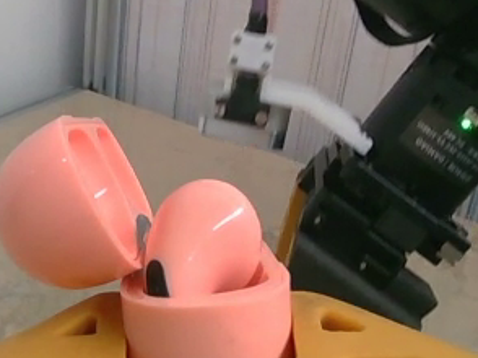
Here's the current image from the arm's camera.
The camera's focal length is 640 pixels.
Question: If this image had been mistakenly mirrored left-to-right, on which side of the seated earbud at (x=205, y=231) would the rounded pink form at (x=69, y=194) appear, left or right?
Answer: Right

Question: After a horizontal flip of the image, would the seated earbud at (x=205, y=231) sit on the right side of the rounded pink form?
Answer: No

